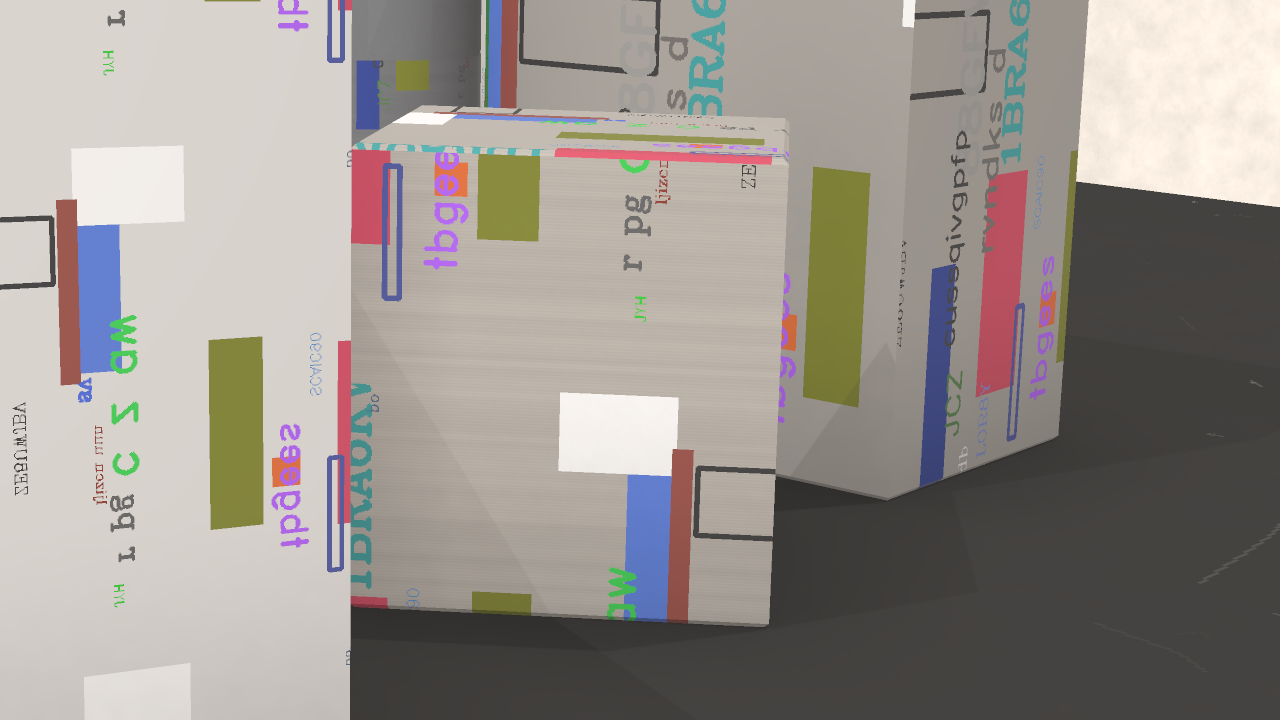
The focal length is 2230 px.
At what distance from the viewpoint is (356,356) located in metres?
0.336

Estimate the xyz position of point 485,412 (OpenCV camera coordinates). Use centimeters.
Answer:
(-2.3, 0.8, 33.6)

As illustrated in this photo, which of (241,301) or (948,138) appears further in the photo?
(948,138)

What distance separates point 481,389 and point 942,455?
0.406ft

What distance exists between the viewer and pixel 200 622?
257 millimetres

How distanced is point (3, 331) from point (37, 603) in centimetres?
3.1

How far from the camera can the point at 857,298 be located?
0.411m

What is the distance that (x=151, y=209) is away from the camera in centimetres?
24.5

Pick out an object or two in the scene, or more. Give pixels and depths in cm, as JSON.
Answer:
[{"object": "box", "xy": [567, 363], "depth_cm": 33.4}]

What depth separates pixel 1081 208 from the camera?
816 mm

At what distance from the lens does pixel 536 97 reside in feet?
1.482

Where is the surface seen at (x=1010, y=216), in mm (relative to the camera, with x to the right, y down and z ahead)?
(72, -28, 435)

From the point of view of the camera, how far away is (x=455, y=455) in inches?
13.31

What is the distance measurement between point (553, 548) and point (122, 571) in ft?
0.326

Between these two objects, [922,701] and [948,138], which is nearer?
[922,701]

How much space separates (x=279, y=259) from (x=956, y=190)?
0.193 m

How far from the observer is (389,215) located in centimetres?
33.1

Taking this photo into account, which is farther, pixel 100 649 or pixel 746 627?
pixel 746 627
